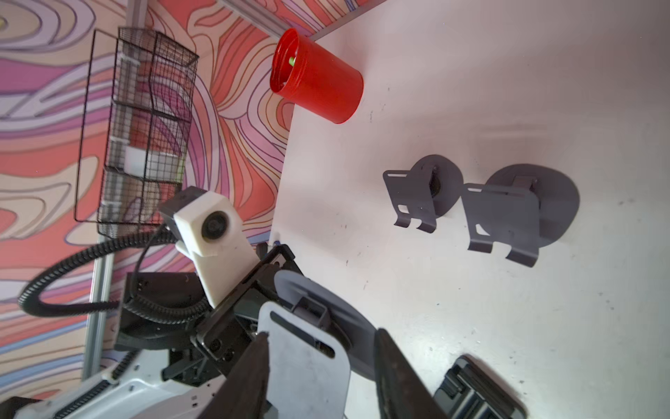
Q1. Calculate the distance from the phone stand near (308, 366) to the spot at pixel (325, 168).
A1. 17.9 inches

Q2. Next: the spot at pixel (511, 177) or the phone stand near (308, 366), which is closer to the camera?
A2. The phone stand near (308, 366)

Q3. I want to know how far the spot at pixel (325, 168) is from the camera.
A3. 21.4 inches

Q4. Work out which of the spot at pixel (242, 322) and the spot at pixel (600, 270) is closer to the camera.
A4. The spot at pixel (242, 322)

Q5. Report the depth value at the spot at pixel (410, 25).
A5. 15.8 inches

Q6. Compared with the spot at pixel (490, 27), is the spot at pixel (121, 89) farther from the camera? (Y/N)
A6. Y

